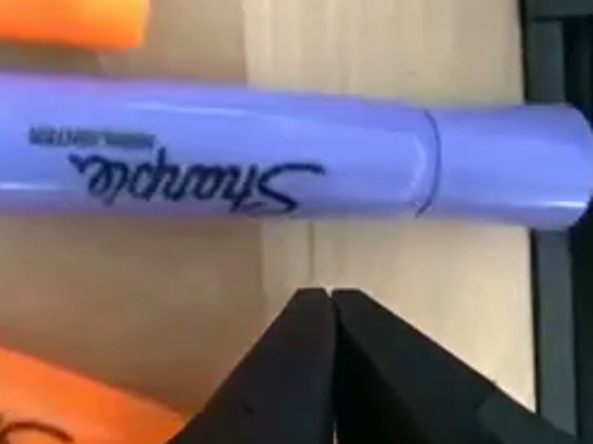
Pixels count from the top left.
Depth to the point at (x=529, y=272), please.
A: 0.527 m
B: 0.265 m
C: 1.049 m
D: 0.133 m
Answer:
D: 0.133 m
distance the point at (x=270, y=22) and the point at (x=378, y=428)
A: 0.101 m
B: 0.062 m
Answer:
B: 0.062 m
Where along the depth axis is the point at (x=378, y=428), counting from the camera?
A: 0.081 m
B: 0.136 m
Answer:
A: 0.081 m
How far is the point at (x=270, y=22) from me, looking through this camera?
A: 0.047 m
B: 0.180 m
C: 0.073 m
D: 0.115 m
Answer:
D: 0.115 m
Under 0.037 m from the camera, the point at (x=183, y=442)?
A: No
B: Yes
Answer:
A: No
